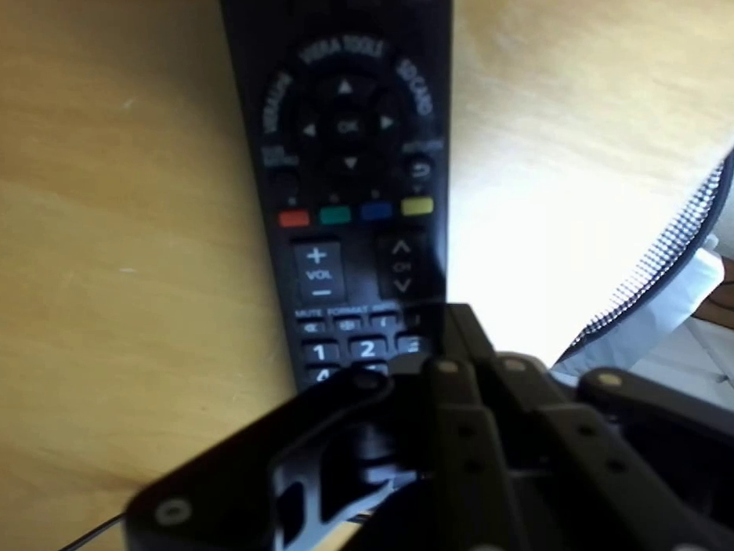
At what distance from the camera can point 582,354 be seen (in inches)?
33.16

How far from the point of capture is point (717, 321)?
1193 millimetres

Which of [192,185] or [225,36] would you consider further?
[192,185]

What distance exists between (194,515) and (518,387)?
69mm

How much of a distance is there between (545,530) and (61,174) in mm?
150

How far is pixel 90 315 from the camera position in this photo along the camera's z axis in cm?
18.8

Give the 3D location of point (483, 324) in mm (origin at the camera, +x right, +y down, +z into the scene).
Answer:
(40, 17, 200)

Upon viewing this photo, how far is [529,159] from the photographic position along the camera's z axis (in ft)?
0.550

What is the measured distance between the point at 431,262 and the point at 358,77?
2.13 inches

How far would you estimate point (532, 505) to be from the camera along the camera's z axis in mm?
89

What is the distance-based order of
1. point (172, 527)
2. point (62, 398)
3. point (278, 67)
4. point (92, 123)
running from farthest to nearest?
point (62, 398), point (92, 123), point (278, 67), point (172, 527)

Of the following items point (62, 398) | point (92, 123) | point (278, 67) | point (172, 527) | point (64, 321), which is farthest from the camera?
point (62, 398)

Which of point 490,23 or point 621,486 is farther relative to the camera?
point 490,23

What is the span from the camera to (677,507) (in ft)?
0.256

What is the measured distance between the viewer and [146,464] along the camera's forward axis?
23.3cm

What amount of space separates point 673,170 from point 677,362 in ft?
3.287

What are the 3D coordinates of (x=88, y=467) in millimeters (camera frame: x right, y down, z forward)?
(-116, 80, 233)

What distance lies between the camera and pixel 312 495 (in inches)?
4.24

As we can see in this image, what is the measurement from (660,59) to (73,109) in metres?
0.155

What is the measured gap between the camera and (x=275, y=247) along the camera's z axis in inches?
6.24

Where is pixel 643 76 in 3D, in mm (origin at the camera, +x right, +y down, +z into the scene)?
(73, -53, 157)

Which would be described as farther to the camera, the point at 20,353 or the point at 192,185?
the point at 20,353

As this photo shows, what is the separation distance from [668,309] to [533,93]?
0.749 m
